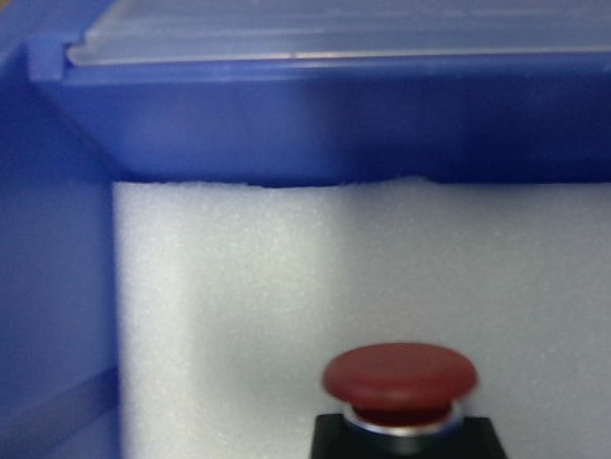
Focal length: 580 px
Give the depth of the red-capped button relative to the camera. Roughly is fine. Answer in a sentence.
Its depth is about 137 mm.
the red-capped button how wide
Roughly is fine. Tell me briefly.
Approximately 37 mm.
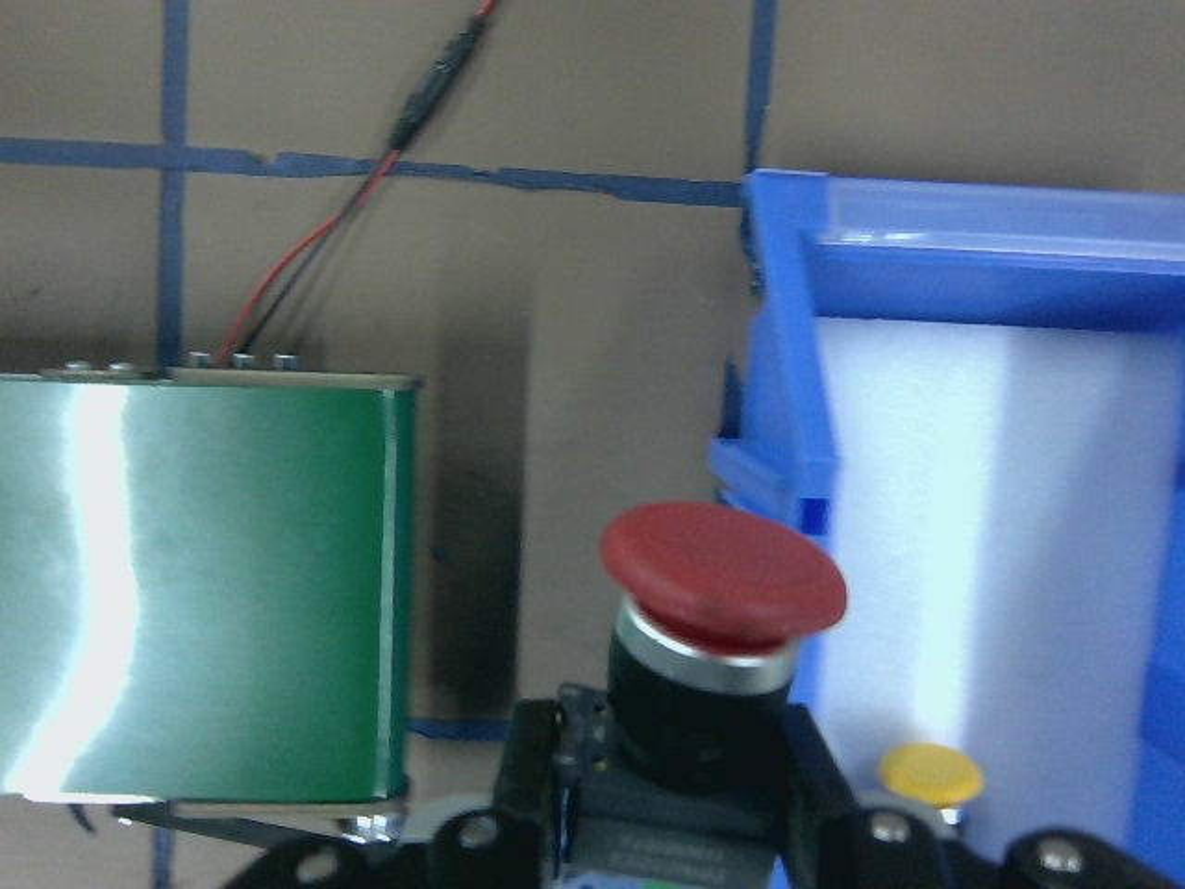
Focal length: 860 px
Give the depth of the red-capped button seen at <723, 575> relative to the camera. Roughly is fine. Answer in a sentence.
Its depth is about 136 mm.
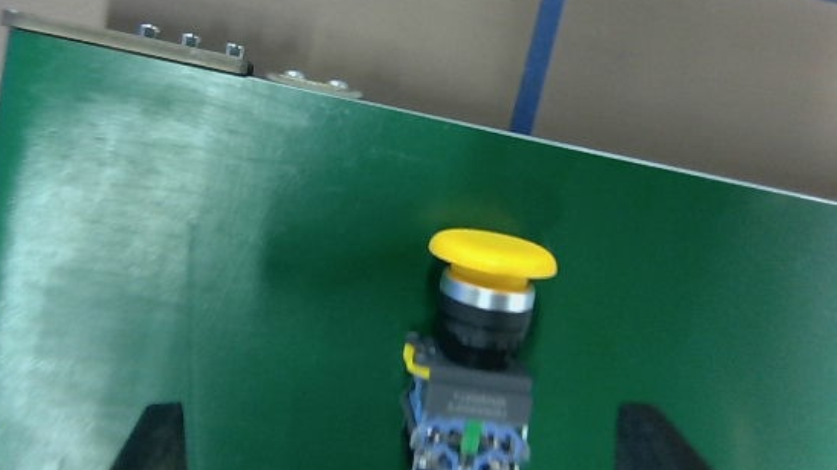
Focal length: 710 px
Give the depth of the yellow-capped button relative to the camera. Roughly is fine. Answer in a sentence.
Its depth is about 230 mm.
